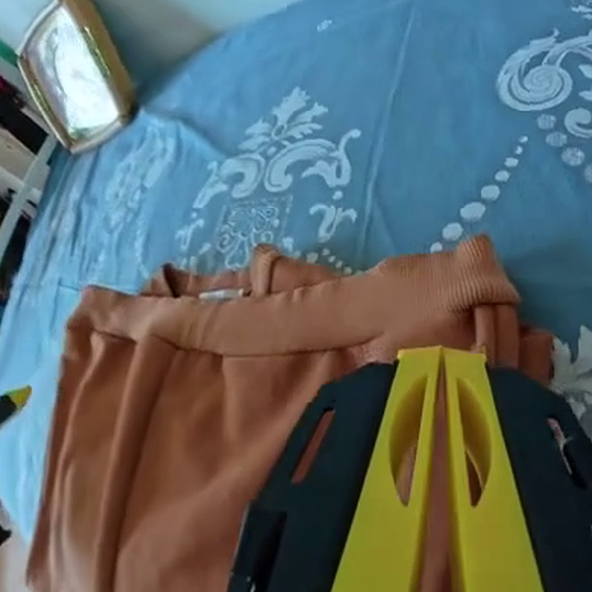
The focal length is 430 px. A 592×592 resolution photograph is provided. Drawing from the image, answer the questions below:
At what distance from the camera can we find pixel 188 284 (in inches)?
24.36

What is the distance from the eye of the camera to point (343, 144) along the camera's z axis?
54.3 cm

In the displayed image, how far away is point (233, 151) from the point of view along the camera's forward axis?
720mm

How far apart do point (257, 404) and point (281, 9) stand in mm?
897

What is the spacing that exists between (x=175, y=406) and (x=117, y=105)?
3.454 feet

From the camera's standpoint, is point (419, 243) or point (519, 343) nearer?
point (519, 343)

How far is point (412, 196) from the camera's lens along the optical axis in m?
0.435

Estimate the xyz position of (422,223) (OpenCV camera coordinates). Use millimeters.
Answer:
(122, -74, 412)

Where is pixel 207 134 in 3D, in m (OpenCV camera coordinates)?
(-0.181, -0.306, 0.815)

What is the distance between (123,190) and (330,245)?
717 millimetres

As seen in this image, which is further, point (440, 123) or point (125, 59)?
point (125, 59)

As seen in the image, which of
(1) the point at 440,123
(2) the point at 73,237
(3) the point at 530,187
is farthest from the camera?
(2) the point at 73,237

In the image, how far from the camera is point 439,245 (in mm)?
386

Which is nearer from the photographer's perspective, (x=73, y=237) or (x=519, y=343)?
(x=519, y=343)

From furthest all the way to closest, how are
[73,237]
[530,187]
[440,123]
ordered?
1. [73,237]
2. [440,123]
3. [530,187]

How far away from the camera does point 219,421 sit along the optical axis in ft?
1.400

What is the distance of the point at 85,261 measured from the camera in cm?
99.7

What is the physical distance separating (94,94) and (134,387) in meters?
1.130

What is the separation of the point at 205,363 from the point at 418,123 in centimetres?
36.4

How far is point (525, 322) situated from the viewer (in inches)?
11.73

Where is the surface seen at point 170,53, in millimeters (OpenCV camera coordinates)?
(-402, -696, 1172)

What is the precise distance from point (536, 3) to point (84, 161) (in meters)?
1.375

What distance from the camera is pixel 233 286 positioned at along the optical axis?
0.548m
